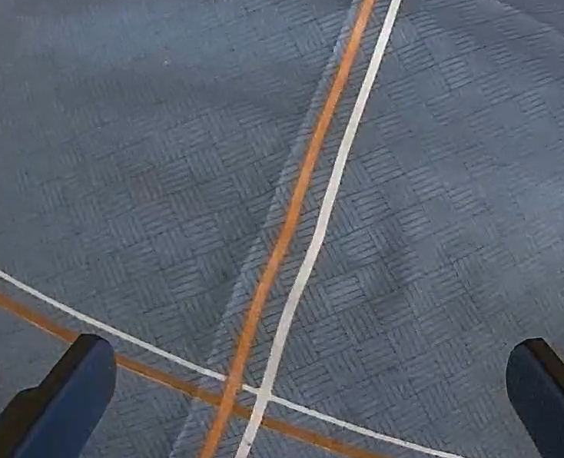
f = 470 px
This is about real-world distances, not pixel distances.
**How far off is the spot at pixel (50, 191) from the spot at pixel (270, 14)? No need to be exact.**
10cm

**What's the depth to the spot at pixel (34, 74)? No need to be exact.**
15cm

**For my depth test, please say which of the spot at pixel (524, 397) and the spot at pixel (270, 14) is the farther object.**
the spot at pixel (270, 14)

